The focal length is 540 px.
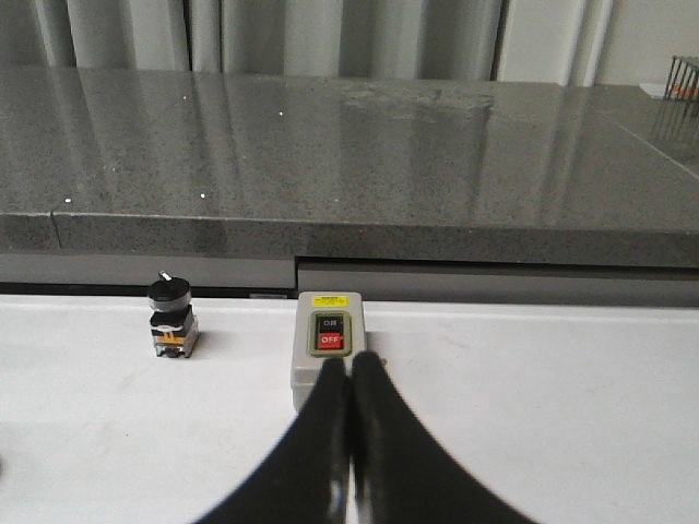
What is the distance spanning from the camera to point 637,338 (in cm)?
52.0

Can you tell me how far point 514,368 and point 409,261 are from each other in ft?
0.483

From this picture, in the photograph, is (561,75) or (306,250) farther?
(561,75)

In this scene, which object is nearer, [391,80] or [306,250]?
[306,250]

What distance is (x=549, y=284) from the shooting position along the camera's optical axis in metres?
0.553

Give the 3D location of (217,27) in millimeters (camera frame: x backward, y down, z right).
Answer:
(-1015, -415, -240)

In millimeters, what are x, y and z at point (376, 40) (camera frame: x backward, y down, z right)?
(-1096, -423, 61)

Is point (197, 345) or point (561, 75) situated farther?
point (561, 75)

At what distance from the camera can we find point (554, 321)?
54.0cm

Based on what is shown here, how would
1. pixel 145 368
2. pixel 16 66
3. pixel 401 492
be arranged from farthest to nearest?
pixel 16 66, pixel 145 368, pixel 401 492

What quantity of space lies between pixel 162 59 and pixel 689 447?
39.85 inches

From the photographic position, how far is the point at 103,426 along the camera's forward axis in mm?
411

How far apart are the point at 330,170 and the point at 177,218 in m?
0.192

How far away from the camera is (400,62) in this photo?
1096 mm

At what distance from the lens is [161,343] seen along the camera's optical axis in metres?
0.468

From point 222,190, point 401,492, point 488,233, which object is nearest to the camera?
point 401,492

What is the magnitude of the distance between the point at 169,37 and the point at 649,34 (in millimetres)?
893

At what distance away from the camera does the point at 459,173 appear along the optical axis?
624mm

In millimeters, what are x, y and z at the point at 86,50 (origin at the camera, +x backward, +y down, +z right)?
(-1036, -379, -495)

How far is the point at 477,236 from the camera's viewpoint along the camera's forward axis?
50.9 centimetres

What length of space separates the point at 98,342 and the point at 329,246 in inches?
8.95

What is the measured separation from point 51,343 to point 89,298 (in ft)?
0.225

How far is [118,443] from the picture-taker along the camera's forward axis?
1.304 ft
